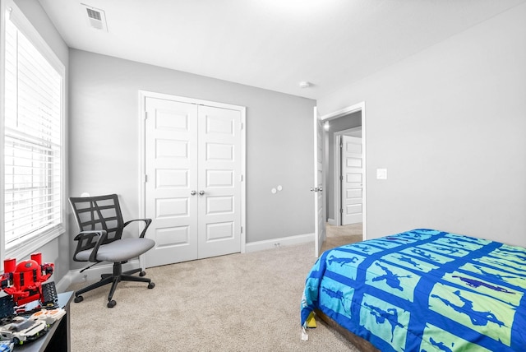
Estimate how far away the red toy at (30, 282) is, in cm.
102.8
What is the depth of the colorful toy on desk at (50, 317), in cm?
100.1
